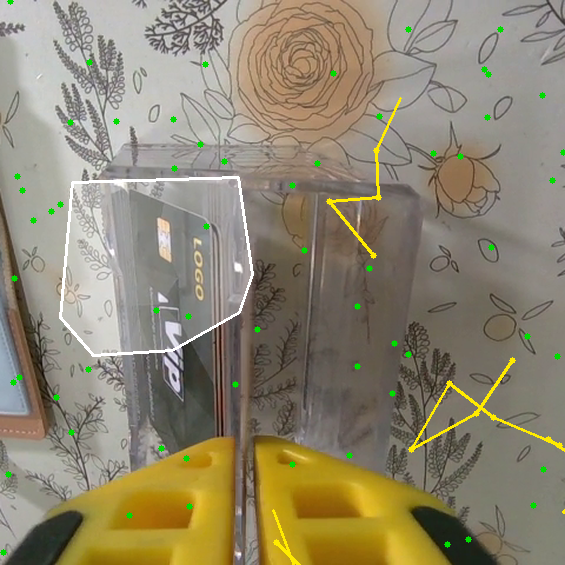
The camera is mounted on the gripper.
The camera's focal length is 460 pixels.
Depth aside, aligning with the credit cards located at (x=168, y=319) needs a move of two centimetres left and one centimetre up.
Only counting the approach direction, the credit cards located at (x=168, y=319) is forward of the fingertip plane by four centimetres.
